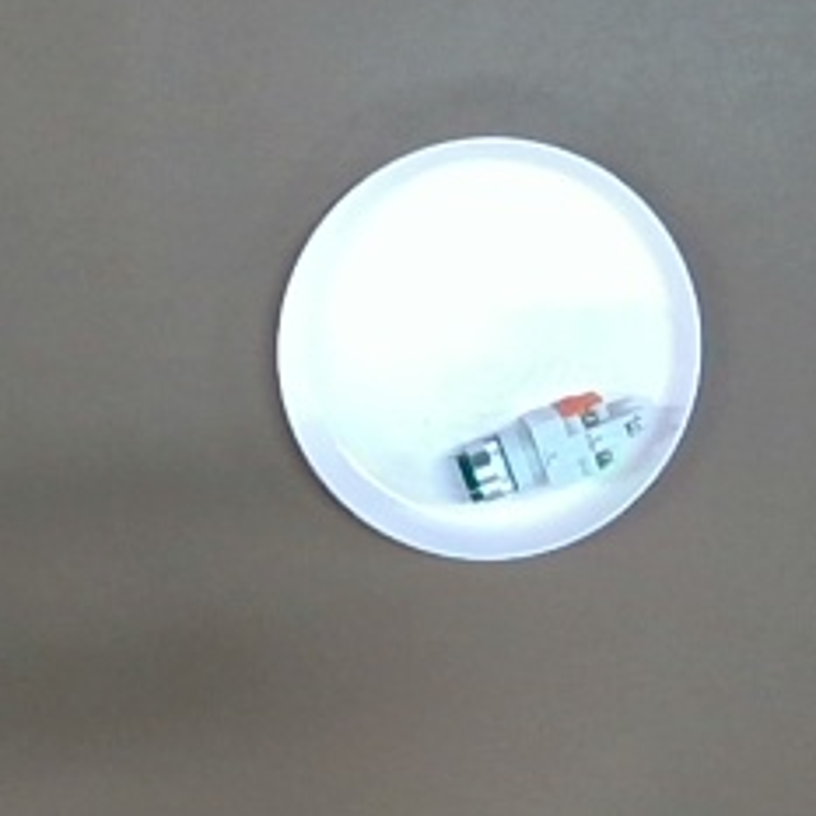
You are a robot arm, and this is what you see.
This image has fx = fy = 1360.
(1) Grasp planning: width of the white plate, in meters? Round it. Leave out the unit.
Solution: 0.18
(2) What is the depth value of the white plate, in meters? Round it. Leave out the unit.
Solution: 0.60
